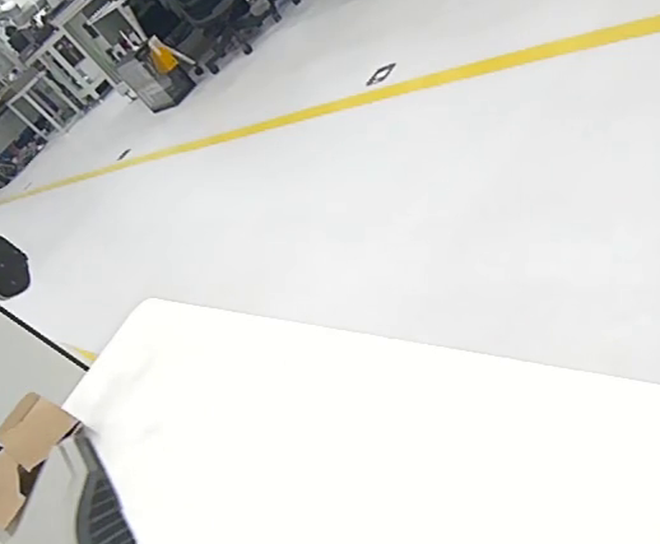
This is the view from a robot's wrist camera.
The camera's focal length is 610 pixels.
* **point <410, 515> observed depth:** 1.1 feet.
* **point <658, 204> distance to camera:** 4.1 feet.
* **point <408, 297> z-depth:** 5.1 feet.
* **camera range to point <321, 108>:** 9.0 feet.
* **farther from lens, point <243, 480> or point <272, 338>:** Point <272, 338>.
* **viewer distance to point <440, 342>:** 4.5 feet.
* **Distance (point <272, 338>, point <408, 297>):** 3.3 feet.
